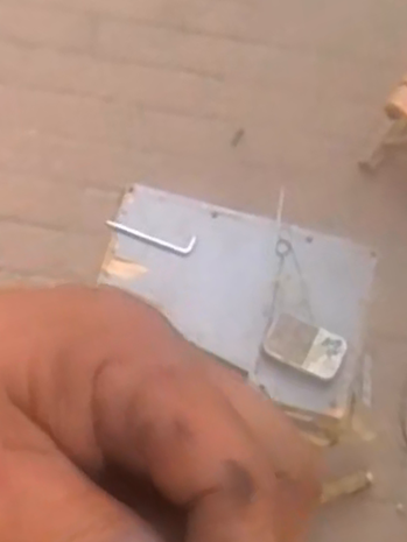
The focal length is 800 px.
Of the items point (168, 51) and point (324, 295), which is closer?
point (324, 295)

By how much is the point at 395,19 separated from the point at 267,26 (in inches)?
9.98

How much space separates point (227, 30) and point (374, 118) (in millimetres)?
356

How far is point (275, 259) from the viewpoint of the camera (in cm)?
99.0

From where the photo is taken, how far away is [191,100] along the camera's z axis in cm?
160.4

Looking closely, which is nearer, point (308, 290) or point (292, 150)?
point (308, 290)

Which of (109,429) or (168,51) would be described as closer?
(109,429)

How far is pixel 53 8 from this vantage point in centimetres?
165.8

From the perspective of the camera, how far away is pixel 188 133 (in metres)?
1.578

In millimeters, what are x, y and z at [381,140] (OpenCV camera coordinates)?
(335, -243, 1539)

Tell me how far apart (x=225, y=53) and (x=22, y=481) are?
1.560m

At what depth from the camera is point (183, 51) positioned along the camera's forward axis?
164.9 centimetres

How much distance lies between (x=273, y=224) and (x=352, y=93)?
641 mm

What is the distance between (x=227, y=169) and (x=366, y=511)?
68.5 centimetres

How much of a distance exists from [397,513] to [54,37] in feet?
3.663

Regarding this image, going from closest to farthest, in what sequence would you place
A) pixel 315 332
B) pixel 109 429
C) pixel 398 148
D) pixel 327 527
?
pixel 109 429
pixel 315 332
pixel 327 527
pixel 398 148

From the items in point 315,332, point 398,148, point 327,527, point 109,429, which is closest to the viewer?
point 109,429

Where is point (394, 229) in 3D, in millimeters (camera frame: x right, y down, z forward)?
(357, -77, 1510)

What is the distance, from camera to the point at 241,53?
1644mm

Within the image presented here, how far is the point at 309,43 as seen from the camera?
1638 mm

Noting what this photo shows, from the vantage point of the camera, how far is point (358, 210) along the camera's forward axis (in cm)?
152.1

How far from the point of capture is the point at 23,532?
0.160m

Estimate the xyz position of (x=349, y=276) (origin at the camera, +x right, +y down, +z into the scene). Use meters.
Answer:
(0.177, 0.008, 0.976)
